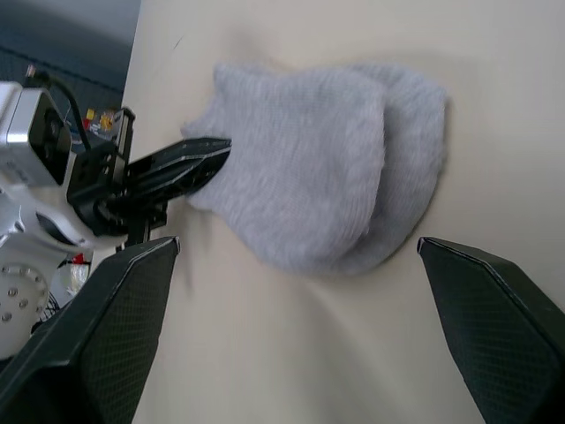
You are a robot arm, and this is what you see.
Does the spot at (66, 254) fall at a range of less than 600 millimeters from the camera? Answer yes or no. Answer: Yes.
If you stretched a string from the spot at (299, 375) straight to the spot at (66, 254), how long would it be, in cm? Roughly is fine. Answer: roughly 20 centimeters
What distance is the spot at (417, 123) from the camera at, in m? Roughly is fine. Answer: The spot at (417, 123) sits about 0.10 meters away.
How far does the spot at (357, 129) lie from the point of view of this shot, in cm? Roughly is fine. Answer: I'd say 10 centimeters.
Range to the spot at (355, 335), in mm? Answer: Approximately 116 millimeters.
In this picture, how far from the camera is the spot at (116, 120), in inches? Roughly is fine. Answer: Close to 9 inches.
